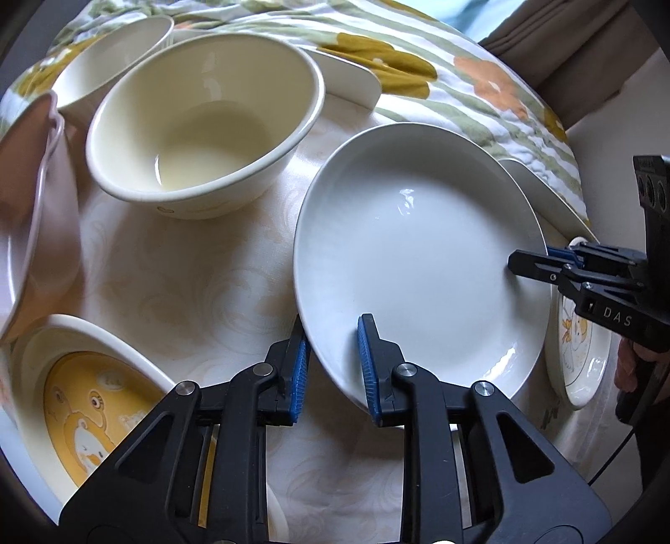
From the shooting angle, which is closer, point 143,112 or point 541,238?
point 143,112

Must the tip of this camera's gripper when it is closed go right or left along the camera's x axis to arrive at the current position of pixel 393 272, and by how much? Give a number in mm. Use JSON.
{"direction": "right", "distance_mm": 33}

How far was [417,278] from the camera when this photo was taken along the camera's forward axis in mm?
146

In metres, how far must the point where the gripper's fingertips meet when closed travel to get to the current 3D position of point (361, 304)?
0.02

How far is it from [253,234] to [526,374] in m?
0.19

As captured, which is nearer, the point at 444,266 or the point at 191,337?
the point at 191,337

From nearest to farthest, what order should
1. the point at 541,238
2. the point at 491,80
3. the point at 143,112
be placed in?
the point at 143,112, the point at 541,238, the point at 491,80

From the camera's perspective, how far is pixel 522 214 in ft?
0.51

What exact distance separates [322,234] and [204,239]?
68 mm

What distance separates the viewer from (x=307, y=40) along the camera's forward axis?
18.00 inches

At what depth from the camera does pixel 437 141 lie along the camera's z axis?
14.7cm

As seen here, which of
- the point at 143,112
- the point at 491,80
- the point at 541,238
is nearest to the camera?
the point at 143,112

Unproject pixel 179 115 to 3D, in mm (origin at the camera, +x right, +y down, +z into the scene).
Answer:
(-105, -97, 129)

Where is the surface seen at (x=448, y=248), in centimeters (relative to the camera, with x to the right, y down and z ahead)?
(7.3, -0.7, 15.5)

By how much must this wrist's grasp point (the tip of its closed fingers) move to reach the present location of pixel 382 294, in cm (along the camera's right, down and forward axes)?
(2.6, -1.6, 0.7)

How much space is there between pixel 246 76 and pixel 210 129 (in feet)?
0.14

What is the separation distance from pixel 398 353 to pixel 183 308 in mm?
111

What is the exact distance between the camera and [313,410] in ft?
0.40

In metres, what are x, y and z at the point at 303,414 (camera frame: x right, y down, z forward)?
(-0.017, 0.083, 0.120)

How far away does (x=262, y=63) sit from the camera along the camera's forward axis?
0.11 meters

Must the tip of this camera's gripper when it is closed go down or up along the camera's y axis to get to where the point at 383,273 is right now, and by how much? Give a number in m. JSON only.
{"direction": "up", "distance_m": 0.027}

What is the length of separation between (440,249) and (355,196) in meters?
0.06

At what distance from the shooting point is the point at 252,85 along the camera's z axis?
125mm

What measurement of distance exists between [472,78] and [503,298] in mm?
785

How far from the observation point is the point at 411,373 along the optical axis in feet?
0.24

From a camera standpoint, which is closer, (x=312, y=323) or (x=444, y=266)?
(x=312, y=323)

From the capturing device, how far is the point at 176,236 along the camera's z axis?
0.416ft
